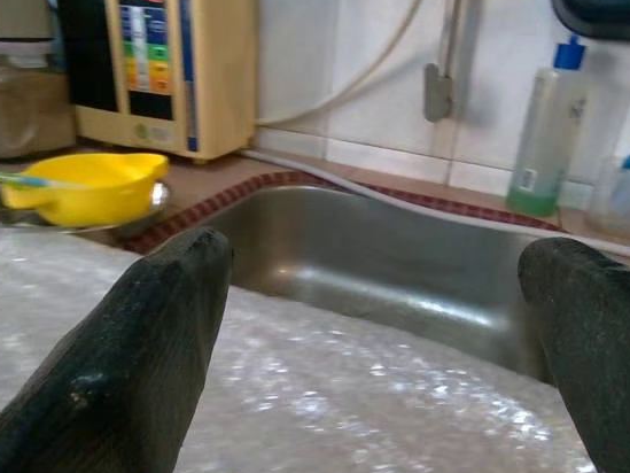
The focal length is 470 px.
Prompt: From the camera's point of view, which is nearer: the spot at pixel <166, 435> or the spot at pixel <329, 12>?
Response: the spot at pixel <166, 435>

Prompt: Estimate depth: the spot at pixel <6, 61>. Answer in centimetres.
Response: approximately 55.5 cm

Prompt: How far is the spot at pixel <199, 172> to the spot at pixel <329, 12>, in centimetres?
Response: approximately 29.0 cm

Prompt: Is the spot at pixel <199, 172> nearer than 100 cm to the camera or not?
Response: yep

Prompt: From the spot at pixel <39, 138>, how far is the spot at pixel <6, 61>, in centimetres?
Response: approximately 9.7 cm

